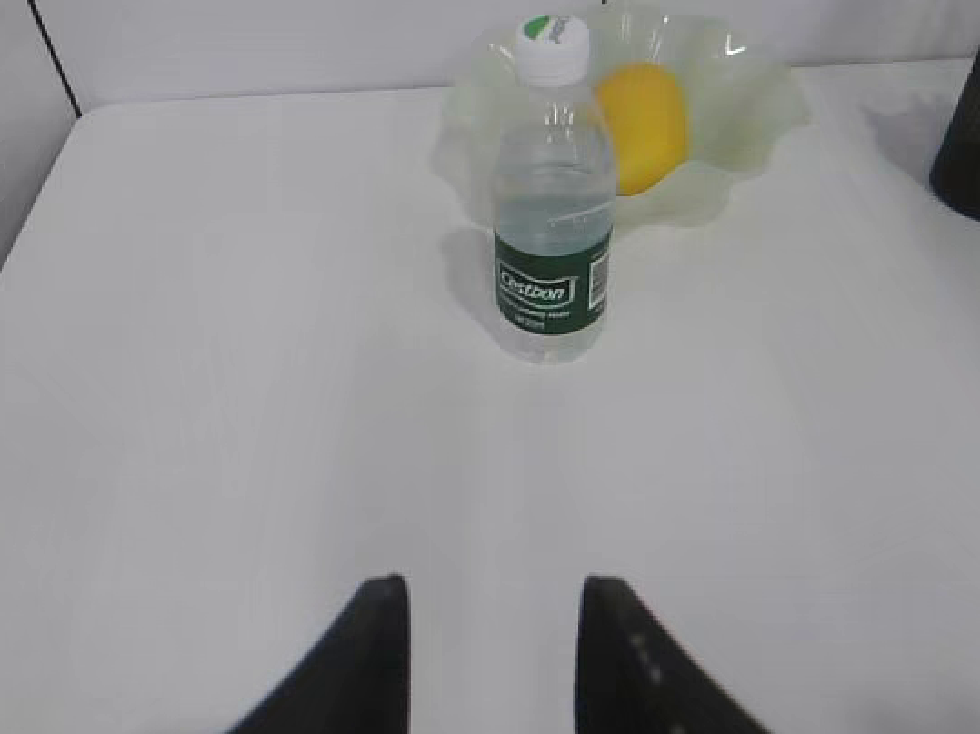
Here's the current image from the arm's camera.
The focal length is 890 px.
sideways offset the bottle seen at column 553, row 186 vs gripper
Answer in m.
Close to 0.033 meters to the right.

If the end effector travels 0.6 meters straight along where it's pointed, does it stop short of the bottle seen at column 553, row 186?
No

